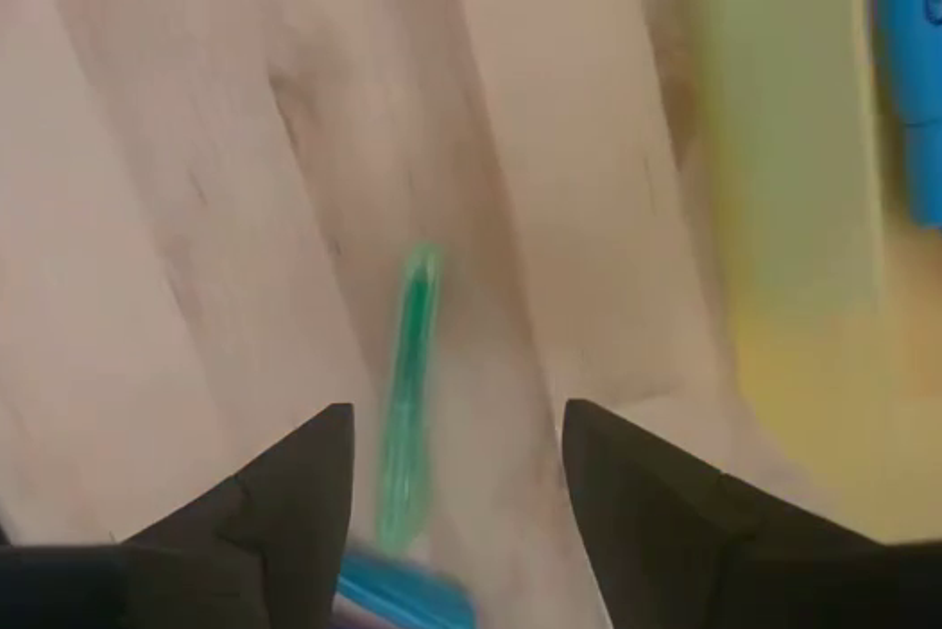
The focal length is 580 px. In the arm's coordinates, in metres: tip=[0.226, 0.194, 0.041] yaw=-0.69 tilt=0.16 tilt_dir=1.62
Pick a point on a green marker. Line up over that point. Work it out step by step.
Green marker: pixel (411, 398)
Going straight down, the gripper lands at: (467, 344)
Gap right in the picture ≈ -0.016 m
Gap up in the picture ≈ -0.016 m
Picture right, in the arm's axes = (cos(yaw), sin(yaw)) = (cos(-0.69), sin(-0.69)) = (0.771, -0.637)
Picture up, in the arm's axes = (-sin(yaw), cos(yaw)) = (0.637, 0.771)
Move = gap right × picture right + gap up × picture up = -0.016 × (0.771, -0.637) + (-0.016) × (0.637, 0.771) = (-0.023, -0.002) m
Goal = tip + move = (0.226, 0.194) + (-0.023, -0.002) = (0.203, 0.192) m
Distance to move = √((-0.023)² + (-0.002)²) = 0.023 m
Already lined up (within 0.02 m)? 0.023 ≥ 0.02, so no
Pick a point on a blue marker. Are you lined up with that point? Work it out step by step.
Blue marker: pixel (403, 603)
Going straight down, the gripper lands at: (467, 344)
Gap right in the picture ≈ -0.018 m
Gap up in the picture ≈ -0.084 m
Picture right, in the arm's axes = (cos(yaw), sin(yaw)) = (cos(-0.69), sin(-0.69)) = (0.771, -0.637)
Picture up, in the arm's axes = (-sin(yaw), cos(yaw)) = (0.637, 0.771)
Move = gap right × picture right + gap up × picture up = -0.018 × (0.771, -0.637) + (-0.084) × (0.637, 0.771) = (-0.067, -0.053) m
Goal = tip + move = (0.226, 0.194) + (-0.067, -0.053) = (0.159, 0.141) m
Distance to move = √((-0.067)² + (-0.053)²) = 0.085 m
Lined up (within 0.02 m)? 0.085 ≥ 0.02, so no
